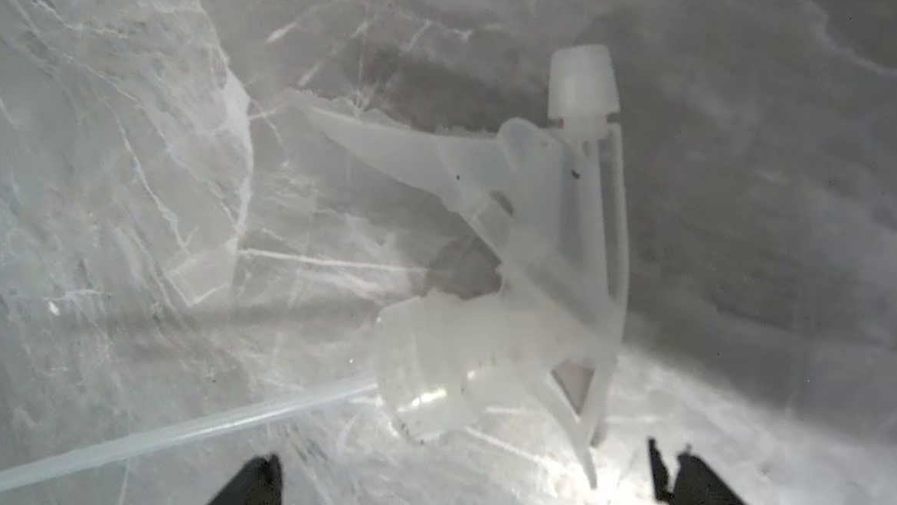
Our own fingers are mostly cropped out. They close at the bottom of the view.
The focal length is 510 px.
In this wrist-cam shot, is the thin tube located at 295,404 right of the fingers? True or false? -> false
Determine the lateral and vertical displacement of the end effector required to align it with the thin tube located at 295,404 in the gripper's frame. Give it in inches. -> left: 2.0in / down: 1.5in
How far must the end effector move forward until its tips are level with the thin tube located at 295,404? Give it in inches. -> 2.1in
